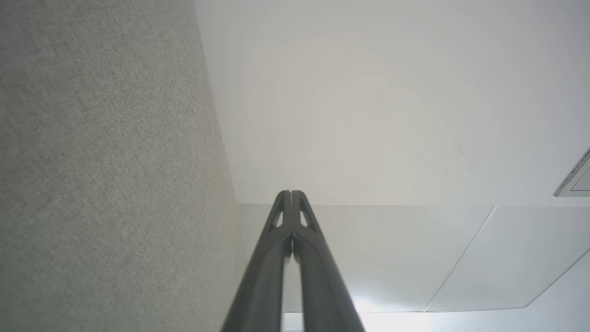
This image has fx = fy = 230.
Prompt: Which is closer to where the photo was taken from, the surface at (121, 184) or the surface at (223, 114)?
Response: the surface at (121, 184)

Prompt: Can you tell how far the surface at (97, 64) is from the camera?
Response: 14.1 centimeters

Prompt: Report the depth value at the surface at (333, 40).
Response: 50.6 centimeters

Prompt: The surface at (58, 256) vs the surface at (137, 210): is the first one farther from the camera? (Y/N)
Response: N

